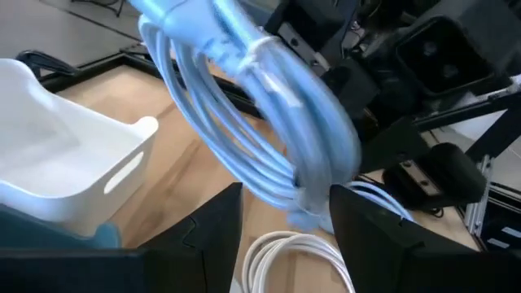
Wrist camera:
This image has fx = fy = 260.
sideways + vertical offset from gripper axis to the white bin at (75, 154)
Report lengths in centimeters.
23.8 centimeters left; 5.9 centimeters down
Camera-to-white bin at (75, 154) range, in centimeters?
31.6 centimeters
